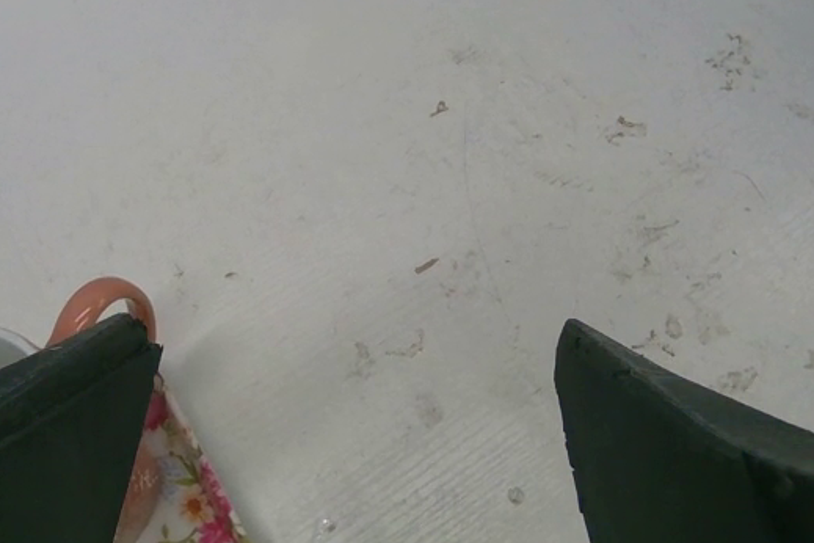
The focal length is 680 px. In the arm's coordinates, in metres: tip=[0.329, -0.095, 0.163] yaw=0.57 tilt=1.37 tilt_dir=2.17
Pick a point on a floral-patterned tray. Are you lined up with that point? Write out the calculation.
Floral-patterned tray: pixel (196, 529)
Going straight down, the gripper lands at: (414, 465)
Offset right in the image ≈ -0.092 m
Offset up in the image ≈ -0.025 m
Image right, in the arm's axes = (cos(yaw), sin(yaw)) = (cos(0.57), sin(0.57)) = (0.842, 0.540)
Image up, in the arm's axes = (-sin(yaw), cos(yaw)) = (-0.540, 0.842)
Move = offset right × image right + offset up × image up = -0.092 × (0.842, 0.540) + (-0.025) × (-0.540, 0.842) = (-0.064, -0.071) m
Target = tip + move = (0.329, -0.095) + (-0.064, -0.071) = (0.265, -0.166) m
Length of the move = √((-0.064)² + (-0.071)²) = 0.096 m
Lined up (within 0.02 m)? 0.096 ≥ 0.02, so no
